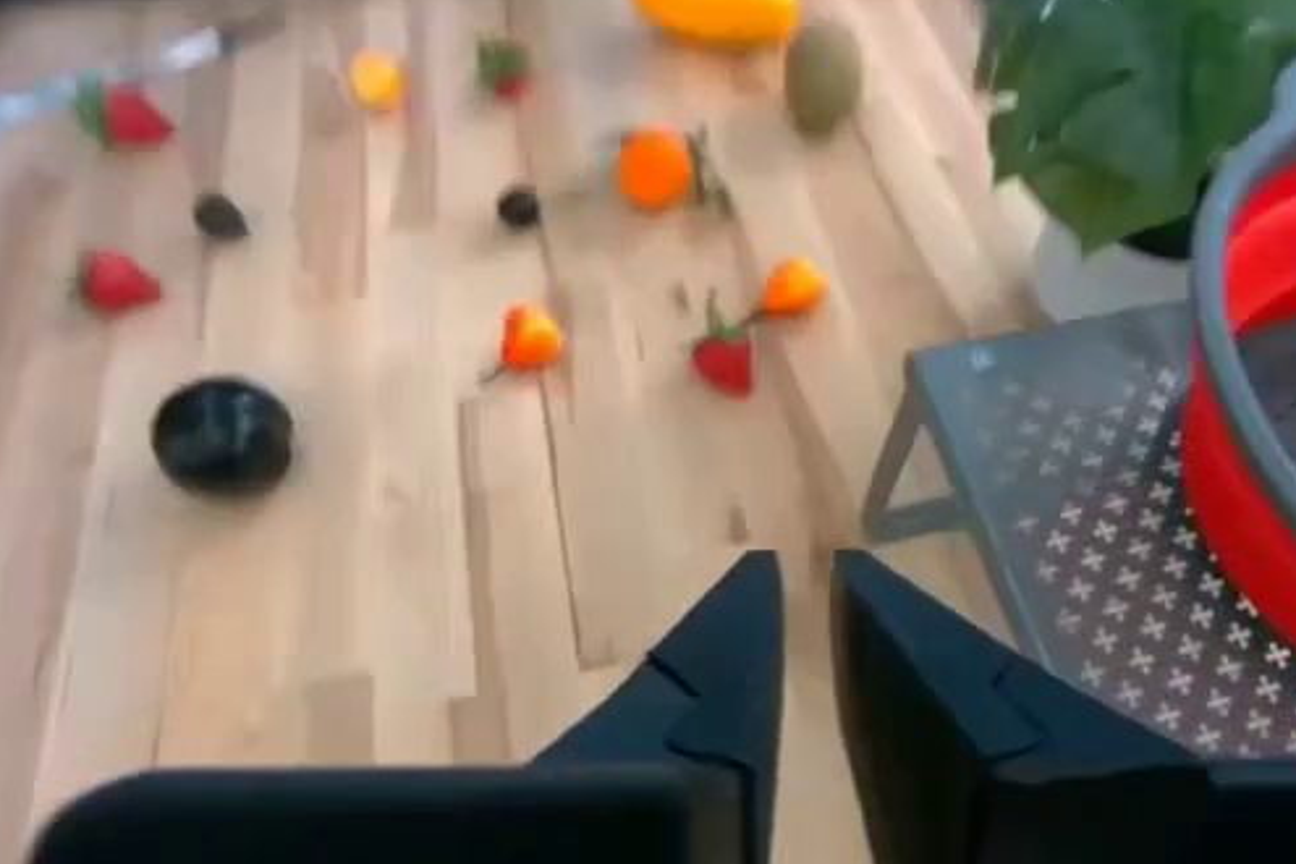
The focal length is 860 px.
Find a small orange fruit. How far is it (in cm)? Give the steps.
Pixel: (655, 155)
Edges: (657, 129), (657, 210)
Size in the image = 210 - 129 = 81 px
Real size ≈ 4.5 cm
Distance from the camera = focal length * real size / size in the image = 860 * 4.5 / 81 = 47.8 cm
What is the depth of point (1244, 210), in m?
0.237
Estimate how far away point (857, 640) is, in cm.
8.8
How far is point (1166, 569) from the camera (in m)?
0.256
